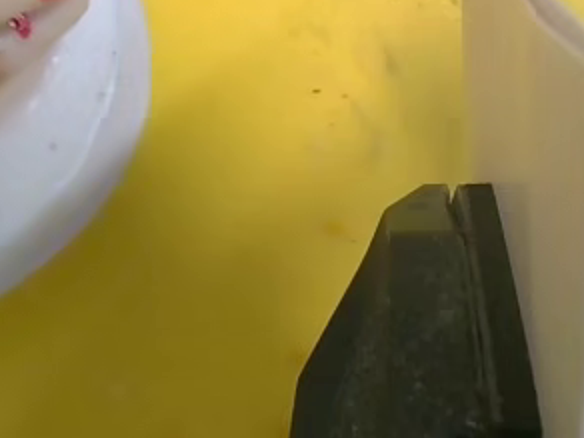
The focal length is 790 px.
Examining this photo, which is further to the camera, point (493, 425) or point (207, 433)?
point (207, 433)

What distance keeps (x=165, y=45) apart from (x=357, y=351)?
0.116m

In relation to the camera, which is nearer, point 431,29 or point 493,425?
point 493,425

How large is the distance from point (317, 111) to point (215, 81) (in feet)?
0.087

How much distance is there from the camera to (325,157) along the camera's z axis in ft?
0.586

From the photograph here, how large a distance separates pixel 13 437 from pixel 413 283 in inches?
2.79

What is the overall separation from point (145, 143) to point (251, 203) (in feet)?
0.077

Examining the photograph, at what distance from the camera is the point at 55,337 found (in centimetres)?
12.6

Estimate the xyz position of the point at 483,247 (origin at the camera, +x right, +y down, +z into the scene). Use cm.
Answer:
(1.8, 0.3, 7.2)

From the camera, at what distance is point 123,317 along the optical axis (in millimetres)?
133

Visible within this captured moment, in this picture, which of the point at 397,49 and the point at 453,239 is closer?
the point at 453,239

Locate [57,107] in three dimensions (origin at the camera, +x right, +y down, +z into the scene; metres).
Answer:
(-0.037, -0.018, 0.133)

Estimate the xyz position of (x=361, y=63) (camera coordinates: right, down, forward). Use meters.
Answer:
(0.018, -0.040, 0.203)

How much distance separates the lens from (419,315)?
6.7cm

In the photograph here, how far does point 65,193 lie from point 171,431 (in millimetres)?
40

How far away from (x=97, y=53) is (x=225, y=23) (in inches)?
1.78

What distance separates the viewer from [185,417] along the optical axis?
13.1 cm

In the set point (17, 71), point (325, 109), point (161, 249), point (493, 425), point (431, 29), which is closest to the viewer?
point (493, 425)

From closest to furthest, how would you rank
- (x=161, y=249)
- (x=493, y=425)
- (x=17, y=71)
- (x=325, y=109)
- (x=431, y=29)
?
(x=493, y=425)
(x=17, y=71)
(x=161, y=249)
(x=325, y=109)
(x=431, y=29)

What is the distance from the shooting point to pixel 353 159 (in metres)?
0.184

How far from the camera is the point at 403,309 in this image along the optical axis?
0.221 feet

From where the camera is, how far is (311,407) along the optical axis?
0.210 ft

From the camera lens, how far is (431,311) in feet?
0.219
